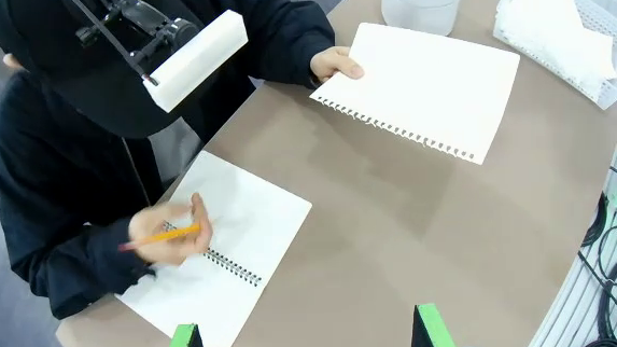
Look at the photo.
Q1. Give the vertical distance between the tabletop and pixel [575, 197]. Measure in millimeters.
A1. 0 mm.

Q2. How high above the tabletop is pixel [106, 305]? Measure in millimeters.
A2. 0 mm.

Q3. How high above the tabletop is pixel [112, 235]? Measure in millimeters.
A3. 89 mm.

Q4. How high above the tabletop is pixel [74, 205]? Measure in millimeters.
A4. 61 mm.

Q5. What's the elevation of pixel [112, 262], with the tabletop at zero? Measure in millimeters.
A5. 81 mm.

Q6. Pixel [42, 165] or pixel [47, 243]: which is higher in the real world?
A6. Pixel [42, 165].

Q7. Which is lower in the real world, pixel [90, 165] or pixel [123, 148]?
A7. Pixel [123, 148].

